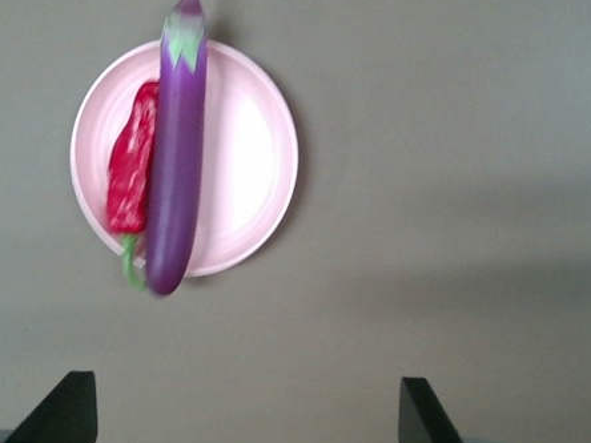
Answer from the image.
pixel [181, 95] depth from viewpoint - 38.6 cm
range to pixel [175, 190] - 40.1 cm
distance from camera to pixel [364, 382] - 46.4 cm
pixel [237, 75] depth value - 42.8 cm
